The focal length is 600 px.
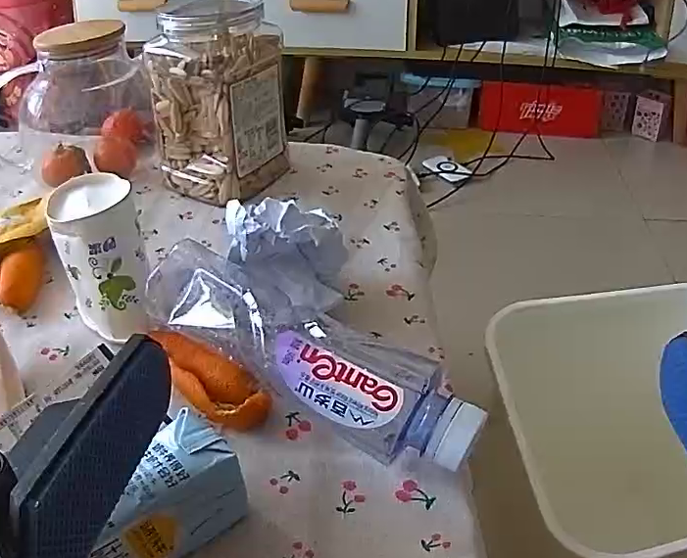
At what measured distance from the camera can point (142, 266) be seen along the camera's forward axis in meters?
0.333

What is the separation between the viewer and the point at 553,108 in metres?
1.239

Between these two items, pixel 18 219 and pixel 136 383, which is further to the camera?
pixel 18 219

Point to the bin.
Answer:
(645, 514)

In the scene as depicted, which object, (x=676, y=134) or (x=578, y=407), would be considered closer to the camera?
(x=578, y=407)

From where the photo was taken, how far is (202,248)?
0.314m

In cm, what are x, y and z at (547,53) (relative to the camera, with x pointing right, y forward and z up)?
(40.9, 110.9, 45.0)

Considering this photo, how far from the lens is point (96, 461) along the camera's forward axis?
0.281 ft

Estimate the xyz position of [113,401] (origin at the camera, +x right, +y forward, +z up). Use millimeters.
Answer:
(-37, 91, -21)

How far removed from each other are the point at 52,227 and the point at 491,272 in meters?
0.710

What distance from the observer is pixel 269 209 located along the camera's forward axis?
31.0 centimetres

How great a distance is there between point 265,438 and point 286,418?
1.6cm

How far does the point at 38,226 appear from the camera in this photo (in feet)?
1.292

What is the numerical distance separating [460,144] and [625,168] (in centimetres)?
35.9

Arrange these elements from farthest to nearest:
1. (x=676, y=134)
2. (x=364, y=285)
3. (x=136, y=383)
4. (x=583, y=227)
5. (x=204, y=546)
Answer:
(x=676, y=134), (x=583, y=227), (x=364, y=285), (x=204, y=546), (x=136, y=383)

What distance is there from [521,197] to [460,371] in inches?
17.90

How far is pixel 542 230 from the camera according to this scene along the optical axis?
3.233 ft

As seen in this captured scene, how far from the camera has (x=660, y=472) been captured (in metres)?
0.524

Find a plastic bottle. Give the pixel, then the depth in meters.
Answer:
(341, 382), 0.257 meters
